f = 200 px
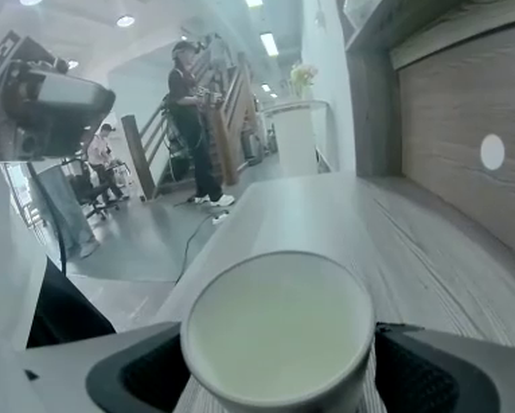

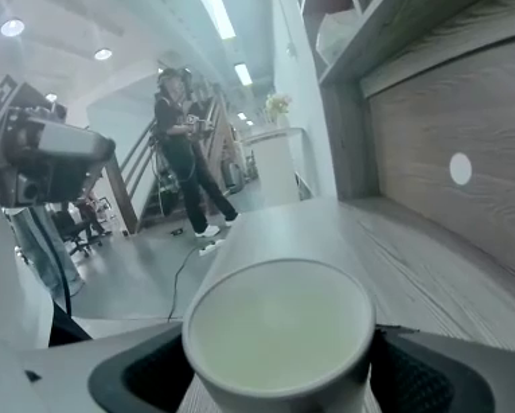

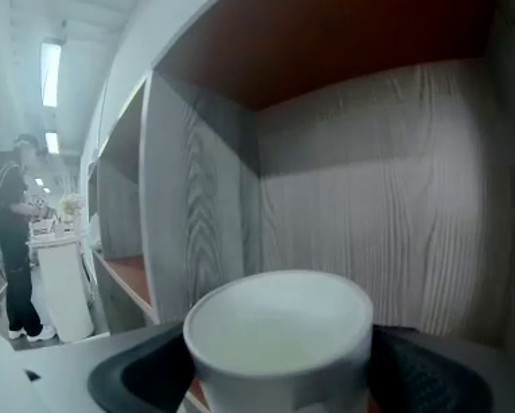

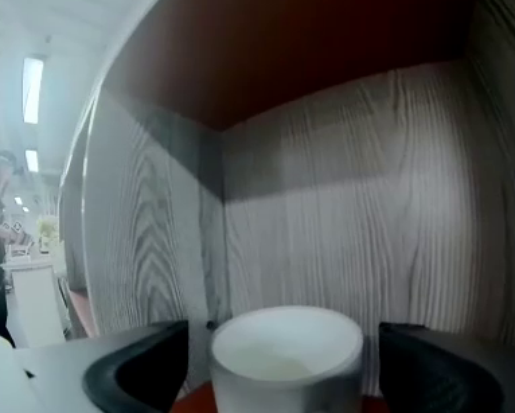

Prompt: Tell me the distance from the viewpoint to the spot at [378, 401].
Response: 0.10 meters.

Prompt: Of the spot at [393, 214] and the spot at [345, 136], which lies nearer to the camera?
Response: The spot at [393, 214].

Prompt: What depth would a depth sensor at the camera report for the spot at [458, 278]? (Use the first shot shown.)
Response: 0.15 meters.

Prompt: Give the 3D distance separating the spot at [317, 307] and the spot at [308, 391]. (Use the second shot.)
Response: 0.04 meters.

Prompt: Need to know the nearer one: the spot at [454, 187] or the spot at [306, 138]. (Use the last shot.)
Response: The spot at [454, 187].

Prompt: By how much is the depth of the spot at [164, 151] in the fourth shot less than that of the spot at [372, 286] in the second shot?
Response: 0.04 meters.

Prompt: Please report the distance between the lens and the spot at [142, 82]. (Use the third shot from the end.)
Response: 3.31 meters.

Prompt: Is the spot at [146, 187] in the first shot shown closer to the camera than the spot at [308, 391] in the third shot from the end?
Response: No.

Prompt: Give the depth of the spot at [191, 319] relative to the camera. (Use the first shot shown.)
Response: 0.09 meters.

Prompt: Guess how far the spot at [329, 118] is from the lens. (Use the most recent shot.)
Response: 0.16 meters.

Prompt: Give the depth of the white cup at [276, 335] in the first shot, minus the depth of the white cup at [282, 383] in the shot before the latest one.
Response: 0.03 meters.

